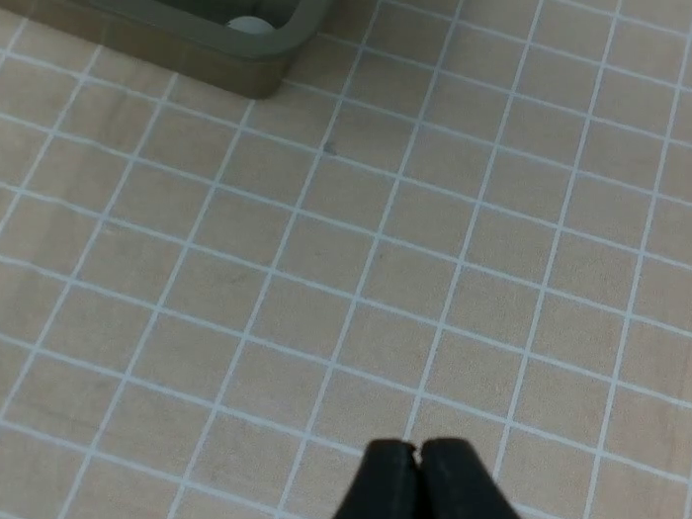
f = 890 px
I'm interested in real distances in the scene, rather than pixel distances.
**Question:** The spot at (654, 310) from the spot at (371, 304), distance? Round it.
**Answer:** That's roughly 6 in.

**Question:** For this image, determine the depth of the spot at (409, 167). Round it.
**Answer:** 20 in, roughly.

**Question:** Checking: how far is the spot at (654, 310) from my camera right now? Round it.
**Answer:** That's 19 in.

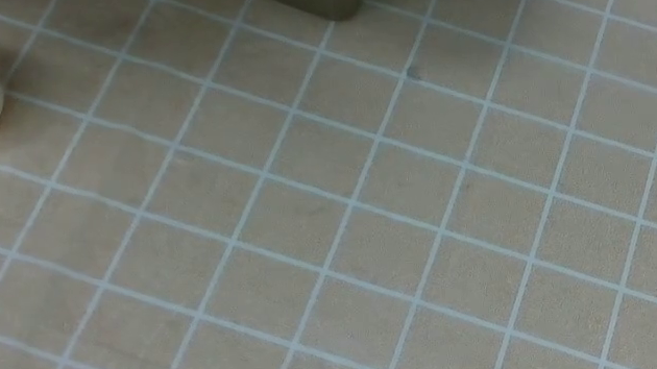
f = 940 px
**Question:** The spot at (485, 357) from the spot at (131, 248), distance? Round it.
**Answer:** That's roughly 7 in.

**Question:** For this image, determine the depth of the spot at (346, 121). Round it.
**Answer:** 20 in, roughly.

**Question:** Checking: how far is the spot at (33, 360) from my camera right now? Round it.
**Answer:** That's 18 in.

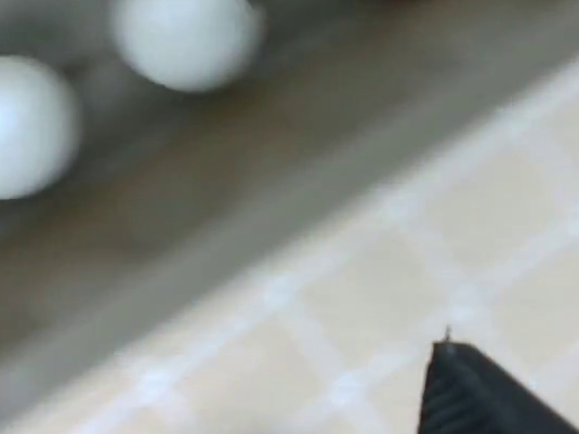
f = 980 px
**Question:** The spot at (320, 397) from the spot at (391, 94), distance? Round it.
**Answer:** That's roughly 4 in.

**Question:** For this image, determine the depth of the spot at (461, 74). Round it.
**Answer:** 9 in, roughly.

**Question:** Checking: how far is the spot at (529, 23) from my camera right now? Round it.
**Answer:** That's 9 in.

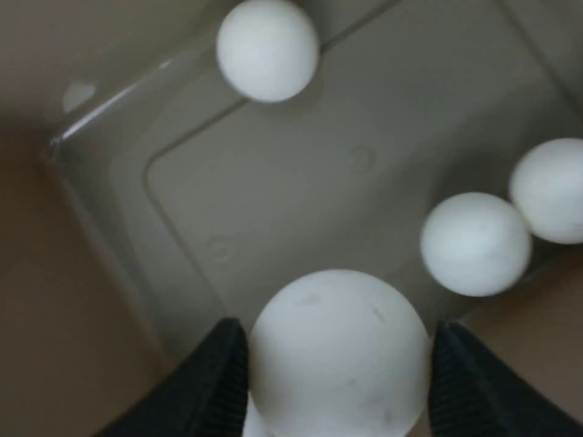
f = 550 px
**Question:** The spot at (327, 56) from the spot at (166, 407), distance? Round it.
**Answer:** That's roughly 7 in.

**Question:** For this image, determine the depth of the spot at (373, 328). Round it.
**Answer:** 4 in, roughly.

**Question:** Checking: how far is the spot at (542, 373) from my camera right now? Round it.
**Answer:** That's 7 in.

